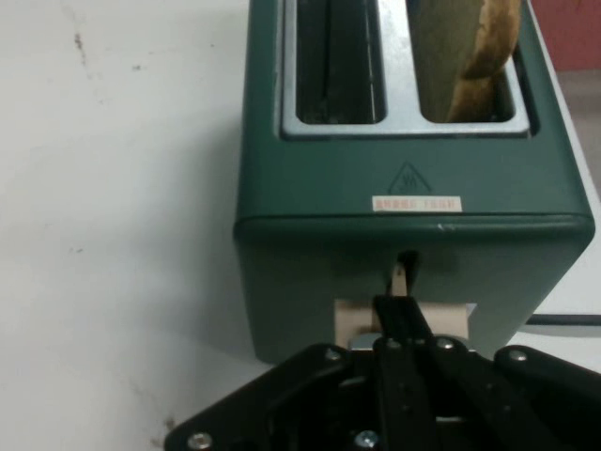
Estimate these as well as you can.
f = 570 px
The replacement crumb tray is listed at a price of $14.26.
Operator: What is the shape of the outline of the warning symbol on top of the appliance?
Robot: Triangular
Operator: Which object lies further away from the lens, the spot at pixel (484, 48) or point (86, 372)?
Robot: Looks like point (86, 372).
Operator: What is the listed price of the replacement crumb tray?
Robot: $14.26
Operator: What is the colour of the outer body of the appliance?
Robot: Dark green
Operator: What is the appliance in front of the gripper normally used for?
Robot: Toasting bread
